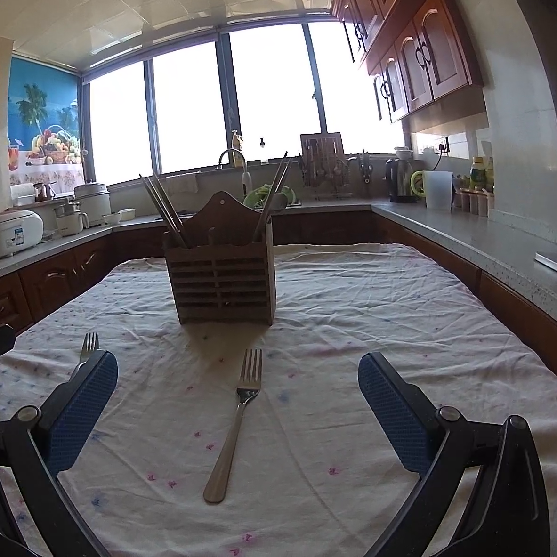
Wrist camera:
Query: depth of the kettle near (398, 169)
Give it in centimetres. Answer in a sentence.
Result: In camera coordinates, the kettle near (398, 169) has a depth of 123.7 cm.
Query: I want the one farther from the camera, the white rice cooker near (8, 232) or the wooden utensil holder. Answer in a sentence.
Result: From the camera's viewpoint, the farther of the white rice cooker near (8, 232) and the wooden utensil holder is the white rice cooker.
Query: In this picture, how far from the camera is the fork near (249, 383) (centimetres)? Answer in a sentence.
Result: From the look of it, the fork near (249, 383) is 27.7 cm from the camera.
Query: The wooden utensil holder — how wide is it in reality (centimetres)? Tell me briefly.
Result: The width of the wooden utensil holder is 15.2 cm.
